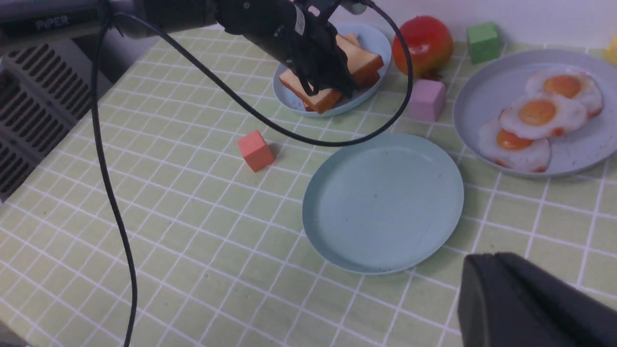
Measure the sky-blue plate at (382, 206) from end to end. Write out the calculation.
True size ~ 18.5 cm
Opposite edges: (305, 232), (461, 178)
Size in pixels = sqrt((461 - 305)**2 + (232 - 178)**2) = 165 px
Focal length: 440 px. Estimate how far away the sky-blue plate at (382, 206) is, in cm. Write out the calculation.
Depth = focal length * true size / size in pixels = 440 * 18.5 / 165 = 49.3 cm
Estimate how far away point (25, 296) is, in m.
0.613
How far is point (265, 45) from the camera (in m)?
0.467
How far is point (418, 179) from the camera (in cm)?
51.4
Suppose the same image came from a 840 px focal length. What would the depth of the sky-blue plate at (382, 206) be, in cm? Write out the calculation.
Depth = focal length * true size / size in pixels = 840 * 18.5 / 165 = 94.2 cm
